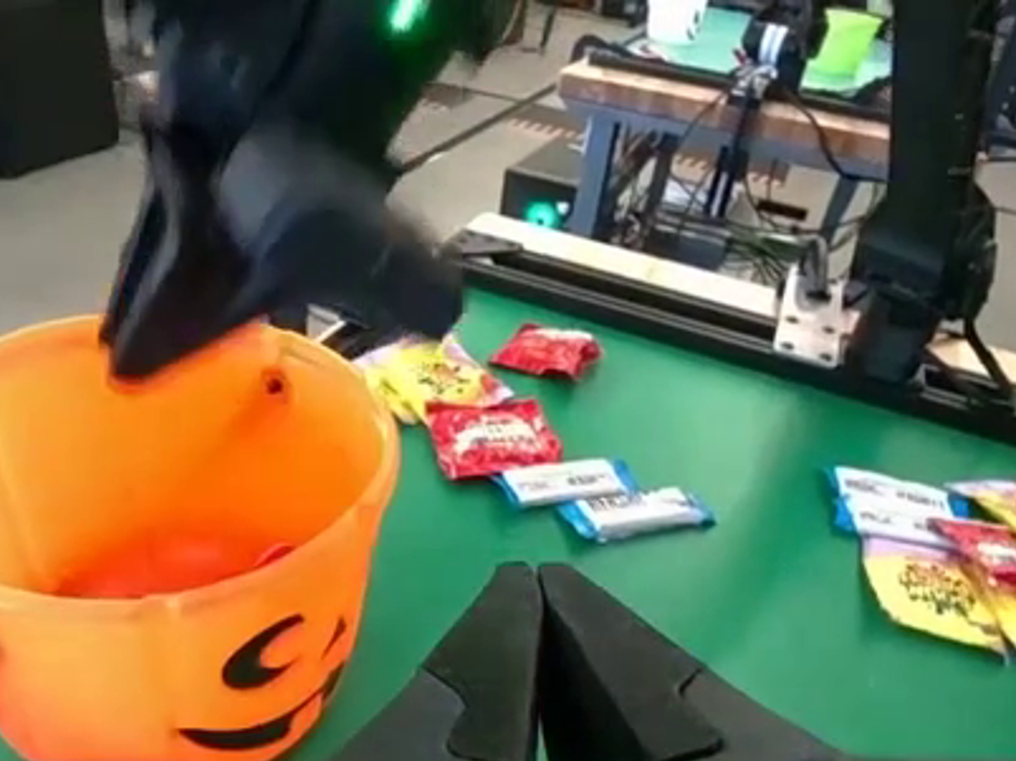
| length (the red candy packet at pixel [494, 438]) | 8 centimetres. |
| closest to lens, the orange bucket or the red candy packet at pixel [494, 438] | The orange bucket. |
